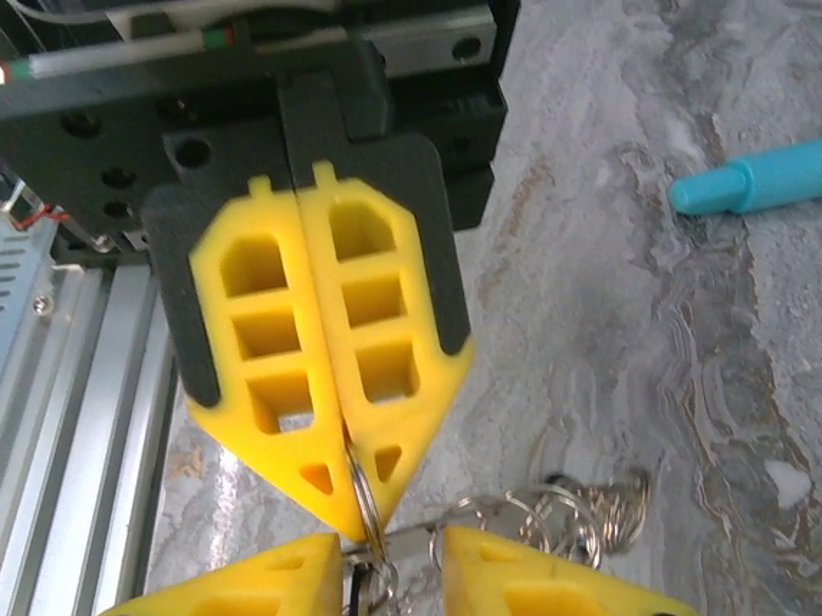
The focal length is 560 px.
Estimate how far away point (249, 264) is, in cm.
9.9
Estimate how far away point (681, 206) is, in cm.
31.6
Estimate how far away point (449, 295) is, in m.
0.098
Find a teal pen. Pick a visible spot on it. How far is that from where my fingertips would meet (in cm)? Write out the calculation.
Where the fingertips would meet: at (393, 557), depth ≈ 9.3 cm
Teal pen: at (805, 171), depth ≈ 30.7 cm
Forward = object depth − fingertip depth = 30.7 − 9.3 = 21.4 cm
Right of the fingertips ≈ 23.0 cm
Down from the fingertips ≈ -13.1 cm
Total distance = √(forward² + right² + down²) = √(21.4² + 23.0² + (-13.1)²) = 34.0 cm
